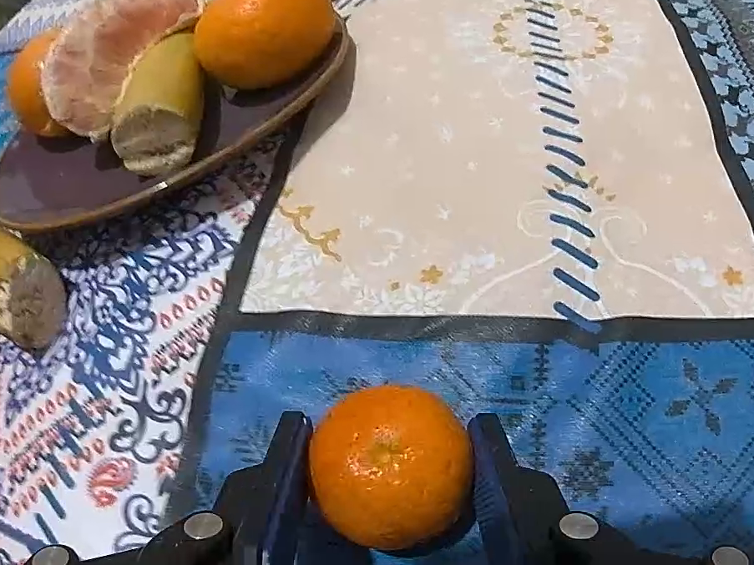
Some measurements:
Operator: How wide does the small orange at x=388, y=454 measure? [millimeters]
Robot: 34 millimeters
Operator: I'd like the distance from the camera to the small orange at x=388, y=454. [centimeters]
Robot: The depth is 10.0 centimeters.
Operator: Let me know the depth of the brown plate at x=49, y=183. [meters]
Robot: About 0.208 meters.
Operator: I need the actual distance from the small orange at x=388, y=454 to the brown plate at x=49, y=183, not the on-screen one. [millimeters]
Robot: I'd say 216 millimeters.
